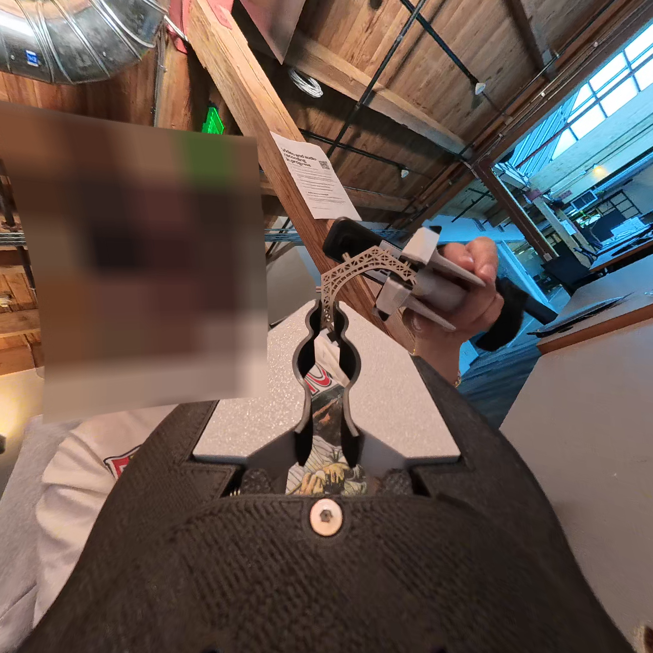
1. Determine the distance from the spot at column 105, row 521 to the spot at column 576, row 347. (Unit: cm) Digits only.
84.6
2. Which has the larger distance to the camera, the spot at column 295, row 592 or the spot at column 482, row 16?
spot at column 482, row 16
3. I want to know how far the spot at column 482, row 16 is from the spot at column 507, row 204. (Unit: cm) Digits only.
247.7
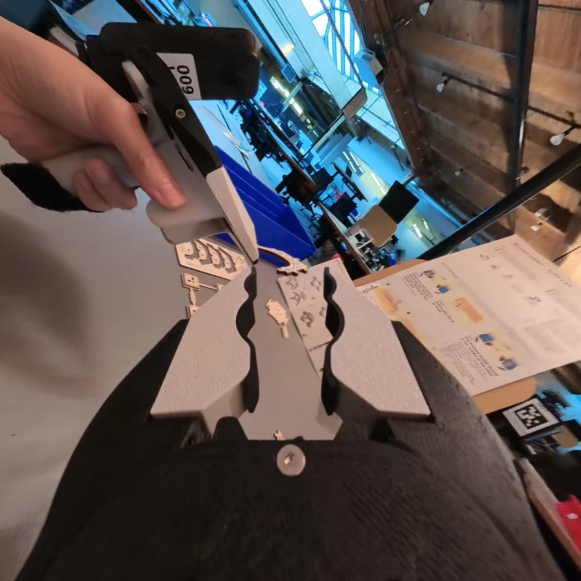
4. Determine the distance from the spot at column 334, row 302 to the spot at column 531, row 3. (Unit: cm) Digits only.
373.2
5. Which has the larger distance to the camera, the spot at column 494, row 59 or the spot at column 553, row 56?
spot at column 494, row 59
6. I want to know how far the spot at column 510, row 101 is from the spot at column 494, row 59. (Unit: cm) Digits only.
66.0
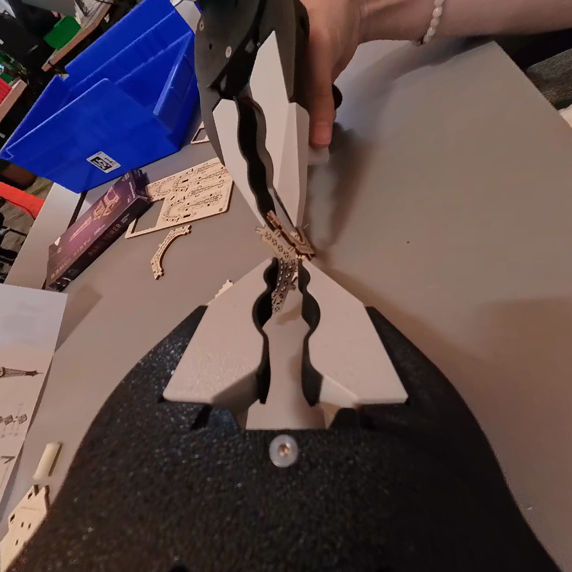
7. Determine the distance from the spot at column 138, row 364 to the spot at column 525, row 372. (Unit: cm) Digits only.
16.5
8. Which has the larger distance to the camera, the spot at column 472, row 240 or the spot at column 138, row 364?
spot at column 472, row 240
9. I want to know how far the spot at column 86, row 306 is from the spot at column 94, row 264. (Unit: cm) Digits only.
6.6
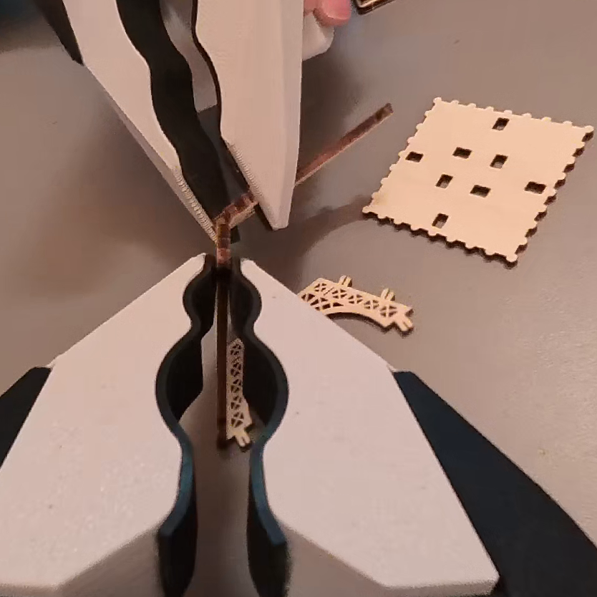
10. Determine the distance from the spot at column 144, row 287 to the spot at column 164, row 487. (Unit: cm) Digits only.
13.6
11. Which has the larger distance to the camera, the spot at column 139, row 369 or the spot at column 144, row 287?
spot at column 144, row 287
12. I want to know how far the spot at column 63, row 233 is from the spot at column 350, row 64. (Unit: cm) Digits only.
12.9
